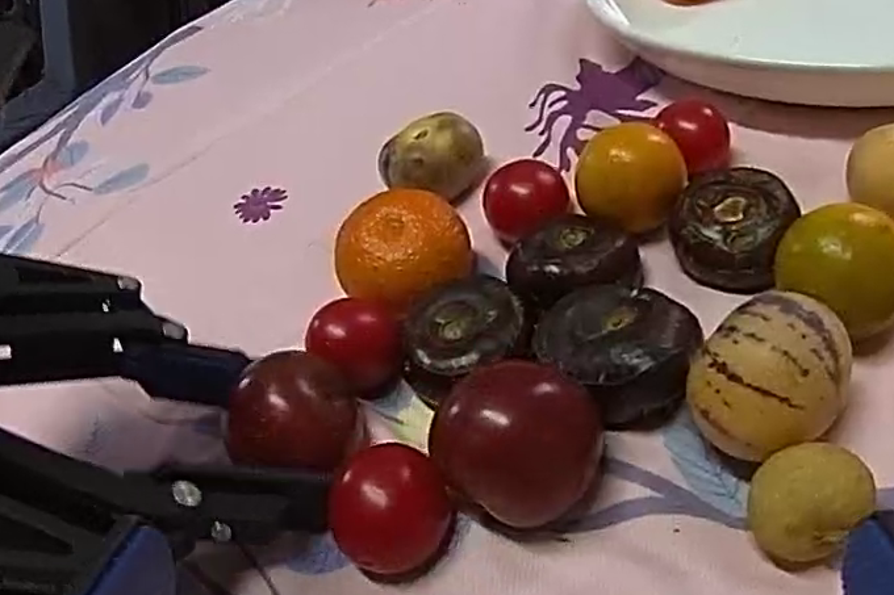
Would you be wrong to say the white plate at (834, 7) is in neither the centre nor the left of the picture?
Answer:
No
If a printed copy of the photo were rotated by 180 degrees twice, where would the white plate at (834, 7) be, left or right?
Answer:
Right
If a banner gradually covered the image from the bottom up, which of the orange at (402, 244) or the red tomato at (388, 505) would be hidden first?
Answer:
The red tomato
Plotting raw top-origin pixel (x, y) centers on a standard y-up chart, which point sits nearer the chart's top, the red tomato at (388, 505) or the orange at (402, 244)?
Answer:
The red tomato
